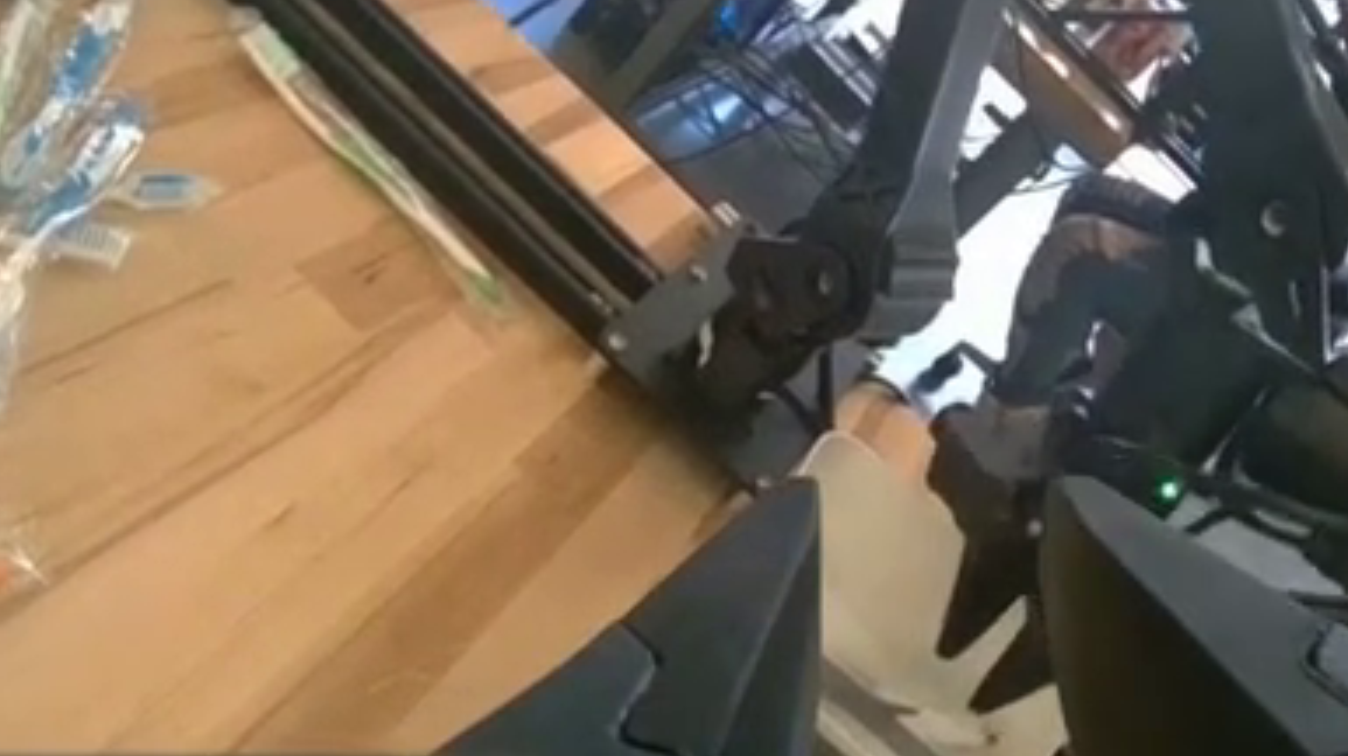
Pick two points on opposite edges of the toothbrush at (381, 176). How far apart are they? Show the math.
Real size ≈ 19.4 cm
Edges: (243, 29), (499, 302)
Size in pixels = √((499 - 243)² + (302 - 29)²) = 374 px
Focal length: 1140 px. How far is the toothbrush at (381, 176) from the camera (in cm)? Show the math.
Distance from the camera = focal length · real size / size in pixels = 1140 · 19.4 / 374 = 59.1 cm
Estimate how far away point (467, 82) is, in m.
0.667
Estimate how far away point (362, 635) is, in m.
0.423
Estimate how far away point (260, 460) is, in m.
0.440
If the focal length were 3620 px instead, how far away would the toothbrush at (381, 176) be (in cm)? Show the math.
Distance from the camera = focal length · real size / size in pixels = 3620 · 19.4 / 374 = 187.8 cm
